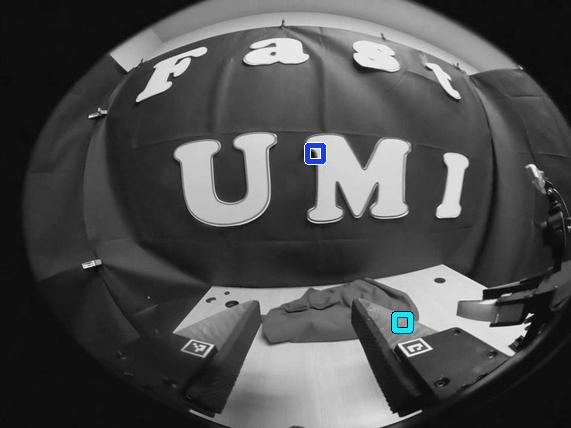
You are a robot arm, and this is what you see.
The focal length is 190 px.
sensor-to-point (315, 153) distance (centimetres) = 50.6
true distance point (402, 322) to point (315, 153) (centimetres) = 50.1
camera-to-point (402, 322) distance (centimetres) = 8.7
